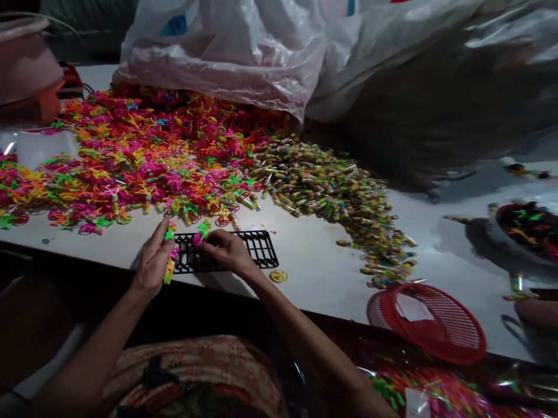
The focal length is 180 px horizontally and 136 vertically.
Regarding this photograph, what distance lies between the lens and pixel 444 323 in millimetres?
491

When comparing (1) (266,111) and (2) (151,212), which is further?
(1) (266,111)

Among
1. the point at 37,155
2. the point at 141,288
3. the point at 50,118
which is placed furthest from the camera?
the point at 50,118

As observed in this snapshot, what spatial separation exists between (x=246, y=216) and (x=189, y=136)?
36.5 centimetres

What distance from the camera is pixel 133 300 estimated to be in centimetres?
18.3

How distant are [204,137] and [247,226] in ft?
1.14

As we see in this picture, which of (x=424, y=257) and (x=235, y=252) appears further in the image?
(x=424, y=257)

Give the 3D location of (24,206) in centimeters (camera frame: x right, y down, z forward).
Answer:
(-52.8, -0.7, 22.0)

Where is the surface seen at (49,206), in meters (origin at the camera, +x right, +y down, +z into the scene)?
(-0.484, -0.007, 0.246)

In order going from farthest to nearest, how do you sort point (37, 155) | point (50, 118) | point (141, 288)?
point (50, 118), point (37, 155), point (141, 288)

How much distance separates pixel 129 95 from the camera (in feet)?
1.51

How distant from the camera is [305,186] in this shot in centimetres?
54.3

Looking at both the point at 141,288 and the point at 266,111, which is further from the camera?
the point at 266,111

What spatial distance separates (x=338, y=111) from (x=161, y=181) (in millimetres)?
572

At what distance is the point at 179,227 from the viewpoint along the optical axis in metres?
0.36

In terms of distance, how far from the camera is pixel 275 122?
608 millimetres

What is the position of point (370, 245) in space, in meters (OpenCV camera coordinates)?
(0.184, 0.111, 0.541)

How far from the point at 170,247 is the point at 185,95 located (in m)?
0.65

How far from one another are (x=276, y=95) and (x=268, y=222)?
413 mm

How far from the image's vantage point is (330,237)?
520mm

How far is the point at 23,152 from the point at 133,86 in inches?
16.37

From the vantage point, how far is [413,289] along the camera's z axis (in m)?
0.50

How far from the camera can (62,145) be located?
0.32m
